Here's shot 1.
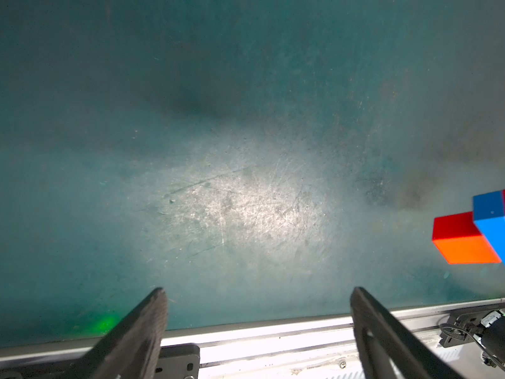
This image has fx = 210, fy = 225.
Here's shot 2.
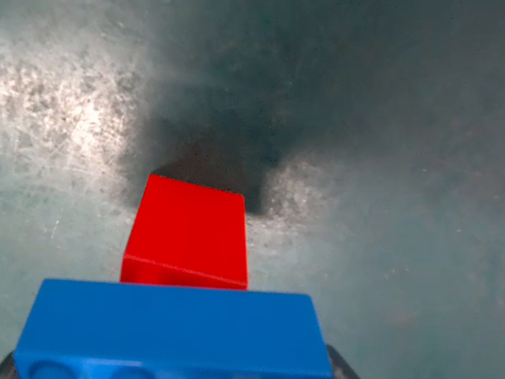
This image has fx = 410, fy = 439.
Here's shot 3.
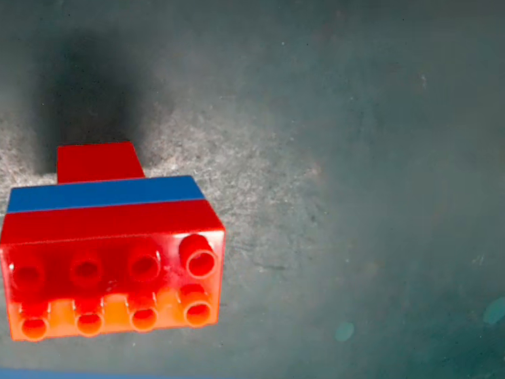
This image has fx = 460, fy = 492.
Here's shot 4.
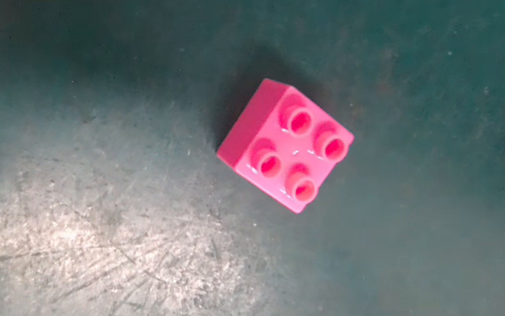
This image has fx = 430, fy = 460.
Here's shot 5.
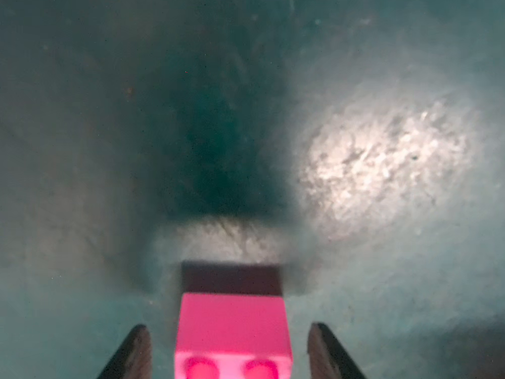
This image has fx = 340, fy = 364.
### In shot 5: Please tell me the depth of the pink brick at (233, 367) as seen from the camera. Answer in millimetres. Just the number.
91

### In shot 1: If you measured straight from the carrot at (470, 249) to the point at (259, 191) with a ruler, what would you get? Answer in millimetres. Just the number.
180

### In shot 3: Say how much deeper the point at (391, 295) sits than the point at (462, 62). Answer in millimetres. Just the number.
38

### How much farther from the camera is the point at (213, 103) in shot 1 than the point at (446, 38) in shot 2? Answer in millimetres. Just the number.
38

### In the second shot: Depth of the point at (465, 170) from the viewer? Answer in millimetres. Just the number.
140

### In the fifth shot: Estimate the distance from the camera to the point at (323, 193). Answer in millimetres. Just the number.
88

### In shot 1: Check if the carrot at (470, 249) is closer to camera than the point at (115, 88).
no

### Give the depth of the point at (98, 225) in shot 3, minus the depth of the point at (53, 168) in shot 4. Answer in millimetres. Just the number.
-22

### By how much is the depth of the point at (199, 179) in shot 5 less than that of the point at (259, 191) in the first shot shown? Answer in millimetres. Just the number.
106

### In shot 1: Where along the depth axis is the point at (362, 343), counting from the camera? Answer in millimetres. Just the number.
86

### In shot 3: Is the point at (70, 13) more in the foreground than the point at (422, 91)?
yes

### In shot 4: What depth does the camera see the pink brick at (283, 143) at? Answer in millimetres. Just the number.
153

